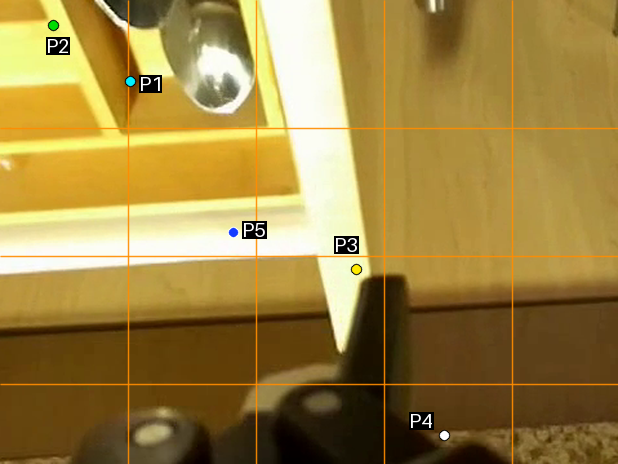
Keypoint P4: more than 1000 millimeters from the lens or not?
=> No.
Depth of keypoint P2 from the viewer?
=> It's roughly 344 millimeters from the lens.
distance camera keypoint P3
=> It's roughly 342 millimeters from the lens.
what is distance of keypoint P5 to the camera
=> Somewhere near 391 millimeters.
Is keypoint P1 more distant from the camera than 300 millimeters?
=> Yes.
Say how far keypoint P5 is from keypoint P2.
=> Roughly 102 millimeters.
